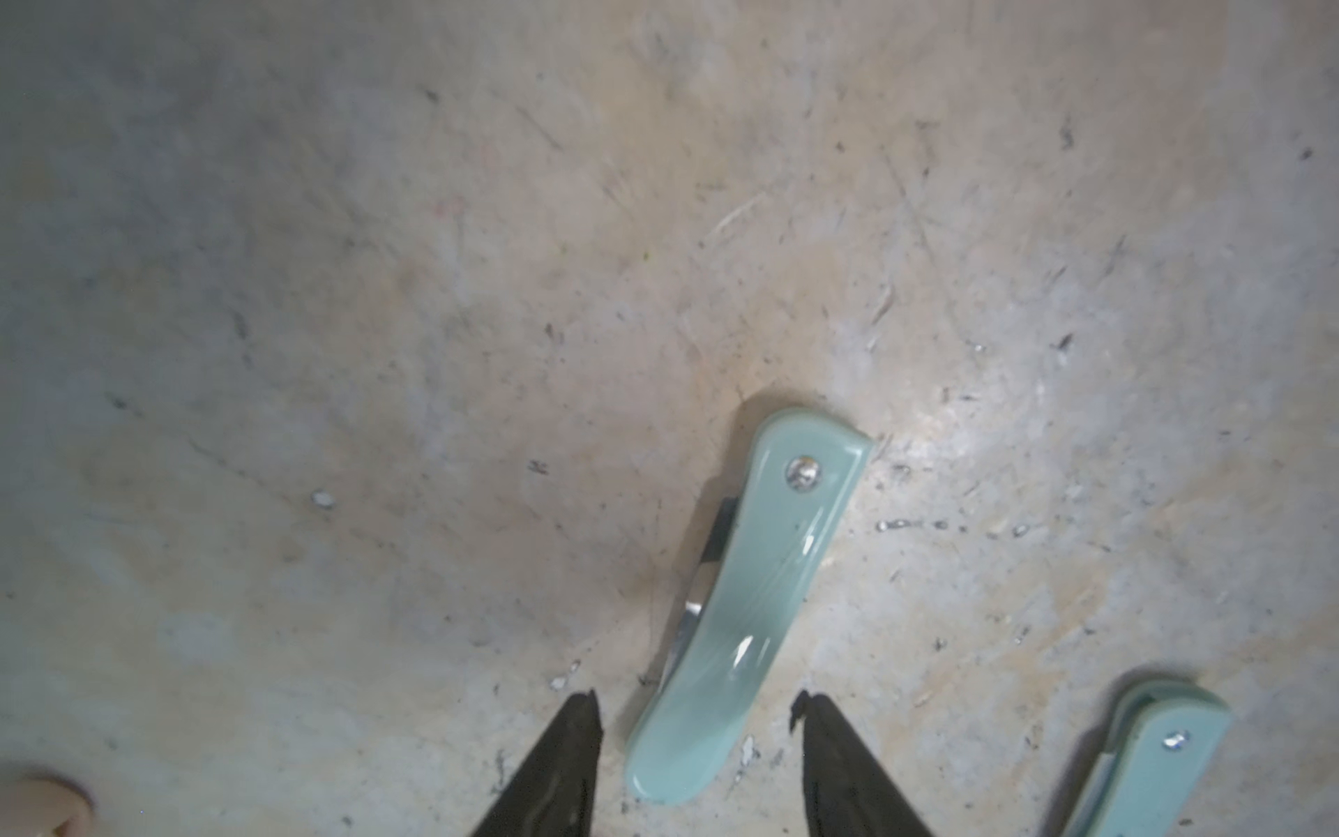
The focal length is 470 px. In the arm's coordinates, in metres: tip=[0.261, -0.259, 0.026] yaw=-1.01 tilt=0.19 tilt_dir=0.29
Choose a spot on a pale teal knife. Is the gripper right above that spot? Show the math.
Pale teal knife: at (754, 601)
Going straight down, the gripper lands at: (682, 664)
Error right in the picture ≈ 0.016 m
Error up in the picture ≈ 0.016 m
Picture right, in the arm's axes = (cos(yaw), sin(yaw)) = (cos(-1.01), sin(-1.01)) = (0.532, -0.847)
Picture up, in the arm's axes = (-sin(yaw), cos(yaw)) = (0.847, 0.532)
Move = error right × picture right + error up × picture up = 0.016 × (0.532, -0.847) + 0.016 × (0.847, 0.532) = (0.022, -0.005) m
Target = tip + move = (0.261, -0.259) + (0.022, -0.005) = (0.283, -0.264) m
Length of the move = √(0.022² + (-0.005)²) = 0.023 m
Lined up (within 0.02 m)? 0.023 ≥ 0.02, so no
